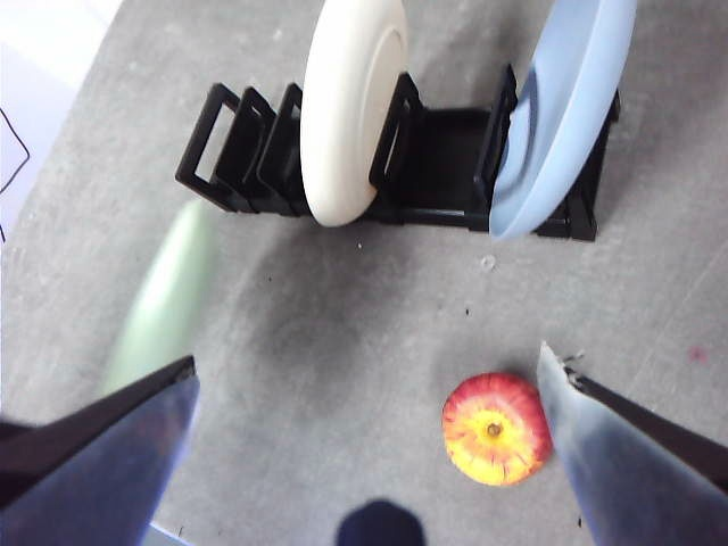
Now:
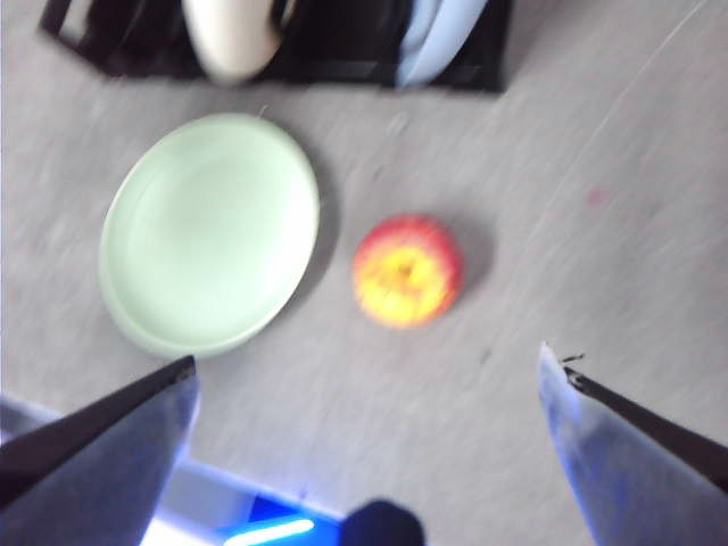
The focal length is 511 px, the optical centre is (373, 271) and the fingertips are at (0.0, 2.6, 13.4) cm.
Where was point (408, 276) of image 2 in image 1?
[498, 434]
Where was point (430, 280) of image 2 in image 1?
[520, 446]
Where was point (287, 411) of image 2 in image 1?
out of view
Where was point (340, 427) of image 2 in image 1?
out of view
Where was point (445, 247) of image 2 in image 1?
[534, 414]
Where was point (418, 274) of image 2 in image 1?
[508, 435]
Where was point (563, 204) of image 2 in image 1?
[662, 360]
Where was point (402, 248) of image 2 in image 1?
[491, 409]
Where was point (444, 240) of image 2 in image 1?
[533, 407]
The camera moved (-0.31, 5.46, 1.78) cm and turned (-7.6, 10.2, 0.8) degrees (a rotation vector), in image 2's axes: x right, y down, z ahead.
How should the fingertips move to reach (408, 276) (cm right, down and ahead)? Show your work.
Match in image 1: (498, 434)
Lens distortion: small
With the camera's turn undone = (498, 434) rotated by (7.6, -10.2, -0.8) degrees = (404, 358)
Shift in y = 358 - 276 = 82 px
Pixels from centre = 358 - 271 = 87 px
Depth = (focal length × move down - pixels from centre × move ahead) / shift = (511 × 5.46 - 87 × 1.78) / 82 = (2790.06 - 154.86) / 82 = 2635.2 / 82 = 32.1 cm
Right of the camera = (x - centre x) × depth / focal length = (408 - 373) × 32.1 / 511 = 2.2 cm
Down from the camera = (y - centre y) × depth / focal length = (276 - 271) × 32.1 / 511 = 0.3 cm
From the fingertips = (right, down, depth) - fingertips = (2.2, 0.3, 32.1) - (0.0, 2.6, 13.4) = (2.2, -2.3, 18.7) cm
Would closing now pinch that exact spot? no
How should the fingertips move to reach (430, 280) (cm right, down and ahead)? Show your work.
Match in image 1: (520, 446)
Lens distortion: small
With the camera's turn undone = (520, 446) rotated by (7.6, -10.2, -0.8) degrees = (424, 367)
Shift in y = 367 - 280 = 87 px
Pixels from centre = 367 - 271 = 96 px
Depth = (focal length × move down - pixels from centre × move ahead) / shift = (511 × 5.46 - 96 × 1.78) / 87 = (2790.06 - 170.88) / 87 = 2619.18 / 87 = 30.1 cm
Right of the camera = (x - centre x) × depth / focal length = (430 - 373) × 30.1 / 511 = 3.4 cm
Down from the camera = (y - centre y) × depth / focal length = (280 - 271) × 30.1 / 511 = 0.5 cm
From the fingertips = (right, down, depth) - fingertips = (3.4, 0.5, 30.1) - (0.0, 2.6, 13.4) = (3.4, -2.1, 16.7) cm
Would closing now pinch that exact spot? no
